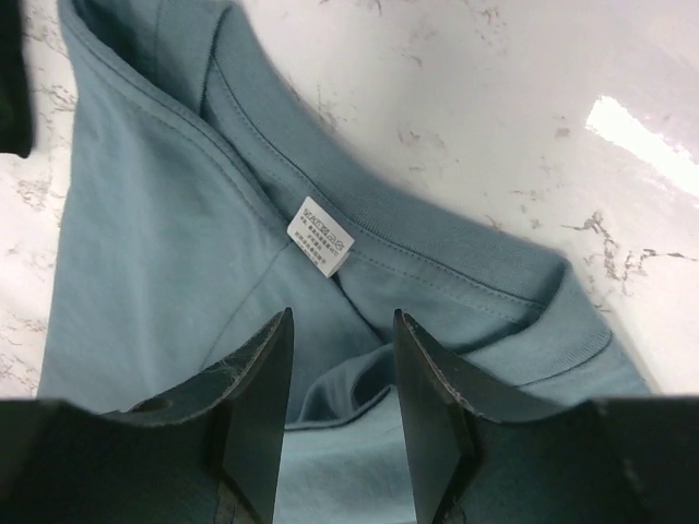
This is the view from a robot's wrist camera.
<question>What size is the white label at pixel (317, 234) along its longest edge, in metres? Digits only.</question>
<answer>0.026</answer>
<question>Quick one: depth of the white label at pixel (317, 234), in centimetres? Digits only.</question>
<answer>15.9</answer>
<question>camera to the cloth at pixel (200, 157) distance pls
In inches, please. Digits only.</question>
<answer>6.6</answer>
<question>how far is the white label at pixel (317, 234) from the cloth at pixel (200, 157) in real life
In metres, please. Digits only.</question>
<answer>0.057</answer>
